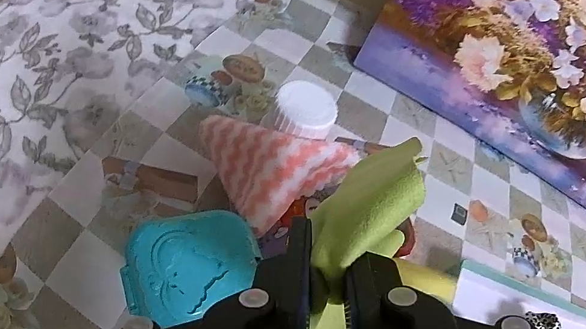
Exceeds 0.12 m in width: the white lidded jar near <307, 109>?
No
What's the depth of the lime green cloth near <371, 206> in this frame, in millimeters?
Roughly 108 mm from the viewpoint.
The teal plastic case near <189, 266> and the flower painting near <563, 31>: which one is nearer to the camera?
The teal plastic case is the nearer one.
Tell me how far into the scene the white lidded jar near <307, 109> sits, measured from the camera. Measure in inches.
Somewhere near 11.2 in.
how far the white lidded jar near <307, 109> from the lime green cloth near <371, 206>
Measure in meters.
Best guess: 0.182 m.
